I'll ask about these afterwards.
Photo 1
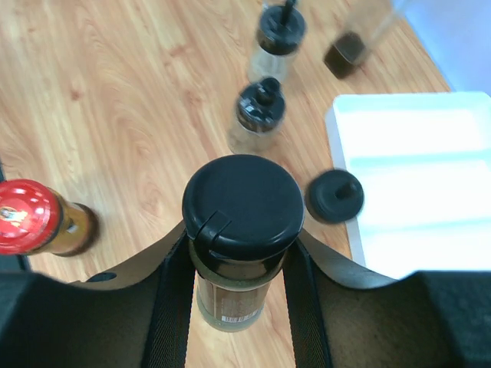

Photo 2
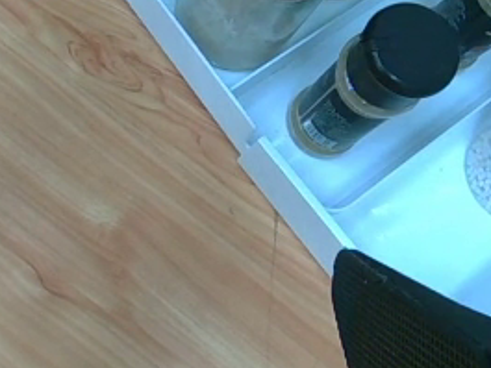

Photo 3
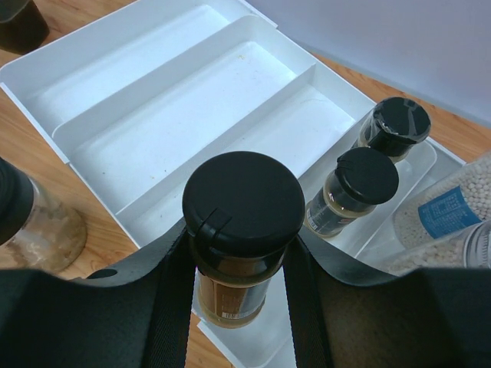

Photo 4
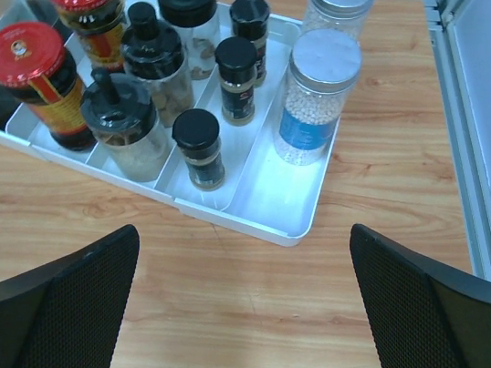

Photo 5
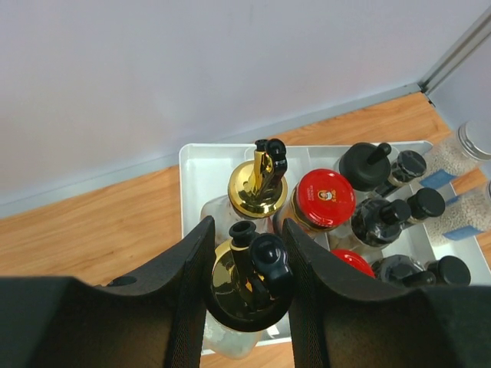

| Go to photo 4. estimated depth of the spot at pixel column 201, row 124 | 0.306 meters |
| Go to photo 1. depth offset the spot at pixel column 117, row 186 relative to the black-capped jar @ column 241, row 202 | 0.308 meters |
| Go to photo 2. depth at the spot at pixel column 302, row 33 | 0.410 meters |
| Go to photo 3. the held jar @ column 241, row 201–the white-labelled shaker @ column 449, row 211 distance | 0.200 meters |
